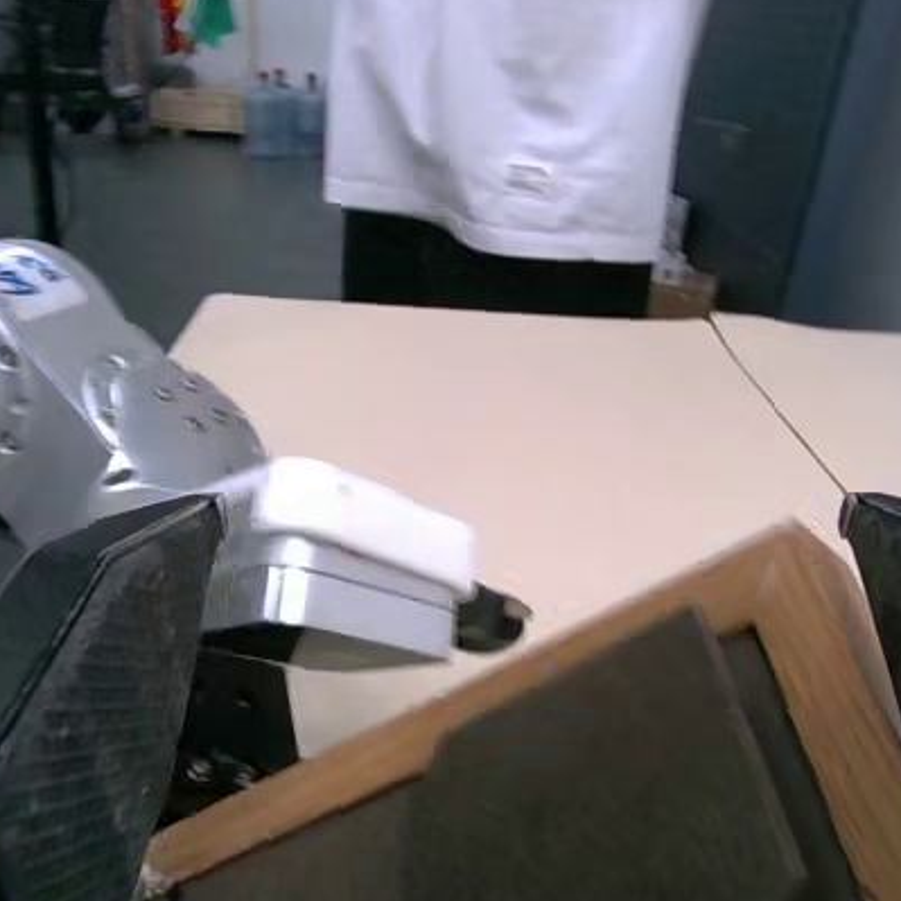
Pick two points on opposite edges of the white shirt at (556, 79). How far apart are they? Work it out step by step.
Physical size ≈ 32.8 cm
Edge pixels: (332, 62), (683, 90)
Apparent size = √((683 - 332)² + (90 - 62)²) = 352 px
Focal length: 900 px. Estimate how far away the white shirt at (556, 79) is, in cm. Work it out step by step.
Distance = focal length × physical size / apparent size = 900 × 32.8 / 352 = 83.9 cm
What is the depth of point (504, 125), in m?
0.804
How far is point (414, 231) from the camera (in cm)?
88.7
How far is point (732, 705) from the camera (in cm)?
9.0
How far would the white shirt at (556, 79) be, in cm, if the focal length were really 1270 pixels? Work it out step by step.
Distance = focal length × physical size / apparent size = 1270 × 32.8 / 352 = 118.3 cm
